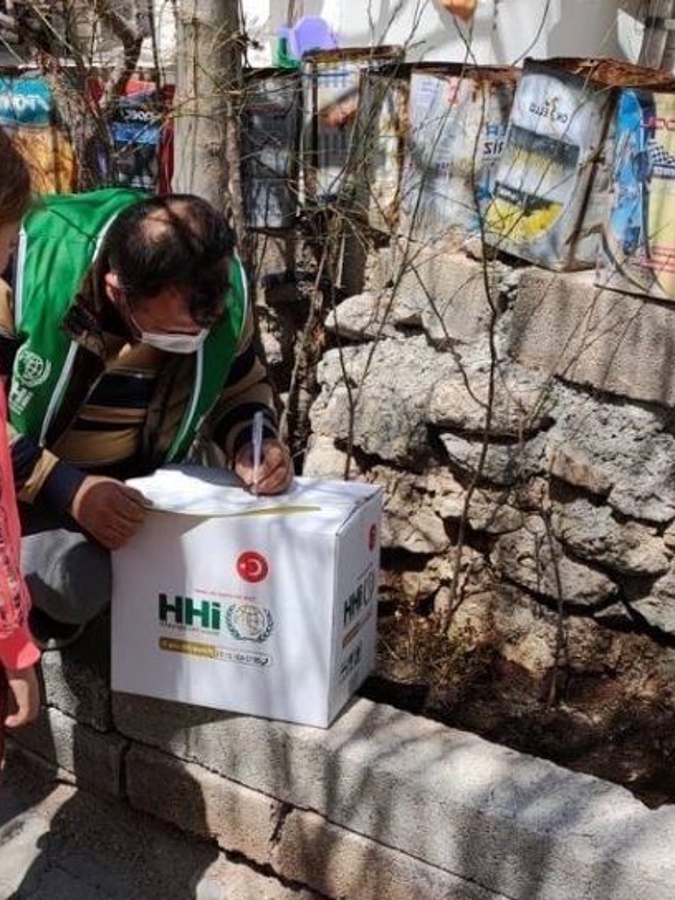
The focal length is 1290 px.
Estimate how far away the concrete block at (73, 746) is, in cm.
334.2
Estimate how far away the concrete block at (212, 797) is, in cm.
310.9
